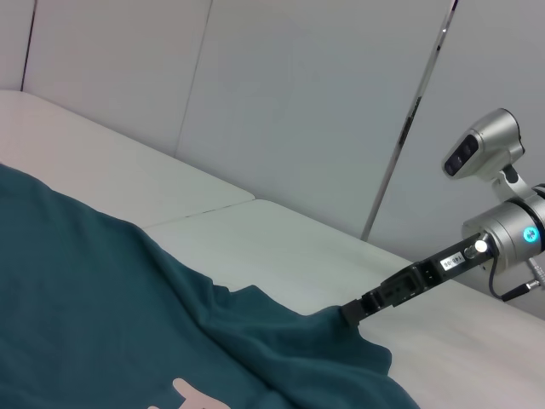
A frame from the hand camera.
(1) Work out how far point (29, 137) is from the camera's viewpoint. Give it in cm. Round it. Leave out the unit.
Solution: 81
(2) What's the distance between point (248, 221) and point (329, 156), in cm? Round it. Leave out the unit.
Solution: 19
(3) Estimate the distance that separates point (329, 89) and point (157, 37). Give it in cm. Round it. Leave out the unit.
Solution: 34
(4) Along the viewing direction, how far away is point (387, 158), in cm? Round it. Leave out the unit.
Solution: 80
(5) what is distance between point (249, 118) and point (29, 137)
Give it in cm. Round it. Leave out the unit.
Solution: 35
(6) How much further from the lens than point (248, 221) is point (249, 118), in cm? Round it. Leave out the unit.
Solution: 14
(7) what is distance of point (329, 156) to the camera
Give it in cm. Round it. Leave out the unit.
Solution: 84
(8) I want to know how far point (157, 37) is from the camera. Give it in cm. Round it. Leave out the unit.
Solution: 94
